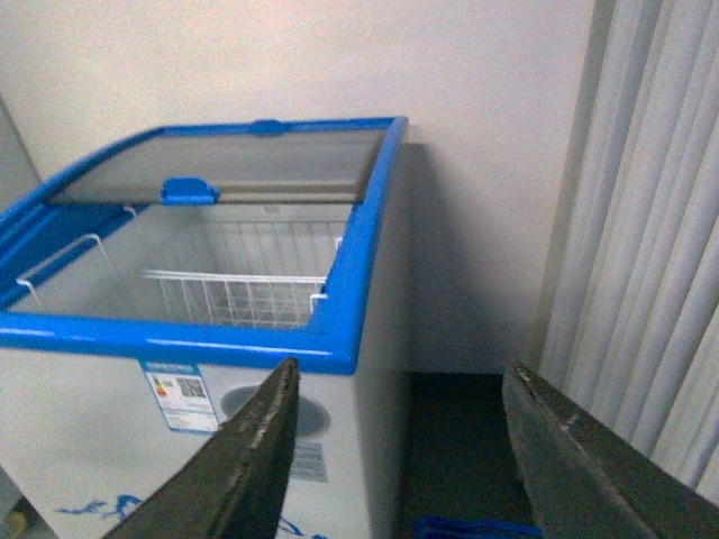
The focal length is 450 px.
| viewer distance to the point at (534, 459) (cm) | 8.5 |
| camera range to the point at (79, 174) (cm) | 69.0 |
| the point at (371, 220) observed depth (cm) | 50.9 |
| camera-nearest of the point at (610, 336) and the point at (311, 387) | point at (311, 387) |
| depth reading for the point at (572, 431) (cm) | 7.4 |
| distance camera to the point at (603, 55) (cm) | 65.8 |
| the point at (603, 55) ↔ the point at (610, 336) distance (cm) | 42.1 |
